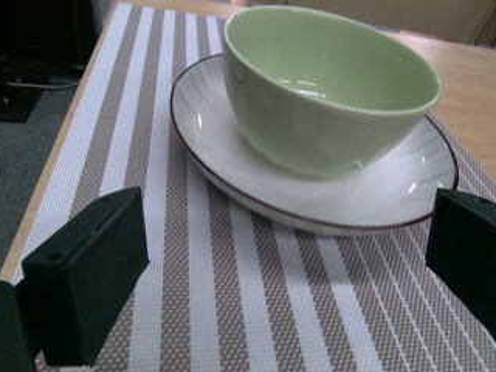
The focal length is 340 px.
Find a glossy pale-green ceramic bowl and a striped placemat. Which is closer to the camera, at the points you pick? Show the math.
Glossy pale-green ceramic bowl: pixel (334, 90), depth ≈ 24.2 cm
Striped placemat: pixel (262, 296), depth ≈ 15.3 cm
Compare the depths: 15.3 < 24.2
Closer to the camera: striped placemat
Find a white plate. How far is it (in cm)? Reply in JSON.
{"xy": [377, 199], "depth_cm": 20.6}
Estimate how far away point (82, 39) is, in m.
1.220
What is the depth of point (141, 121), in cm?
22.3
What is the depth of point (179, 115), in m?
0.193
